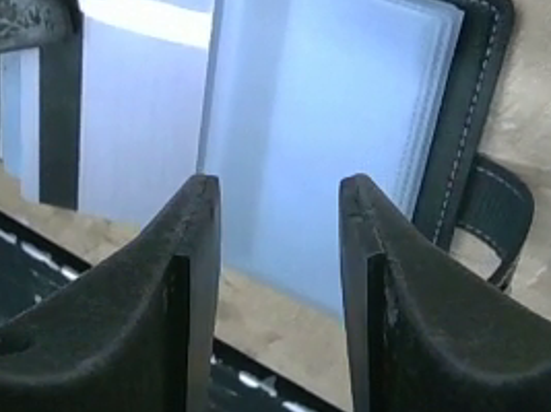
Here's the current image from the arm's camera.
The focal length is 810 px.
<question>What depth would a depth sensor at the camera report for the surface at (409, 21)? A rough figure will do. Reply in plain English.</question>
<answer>Relative to the camera, the surface at (409, 21) sits at a depth of 7 inches.</answer>
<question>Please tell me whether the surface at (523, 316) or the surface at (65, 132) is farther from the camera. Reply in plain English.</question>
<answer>In this photo, of the surface at (523, 316) and the surface at (65, 132), the more distant one is the surface at (65, 132).</answer>
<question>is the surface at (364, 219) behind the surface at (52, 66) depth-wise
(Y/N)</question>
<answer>N</answer>
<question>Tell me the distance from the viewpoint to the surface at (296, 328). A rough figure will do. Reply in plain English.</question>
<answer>As far as I can tell, the surface at (296, 328) is 10 inches from the camera.</answer>
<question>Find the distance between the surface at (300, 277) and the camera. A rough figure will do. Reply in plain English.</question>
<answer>The distance from the camera to the surface at (300, 277) is 9 inches.</answer>
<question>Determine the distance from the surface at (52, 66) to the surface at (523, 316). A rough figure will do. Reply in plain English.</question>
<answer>The vector from the surface at (52, 66) to the surface at (523, 316) has a length of 7 inches.</answer>
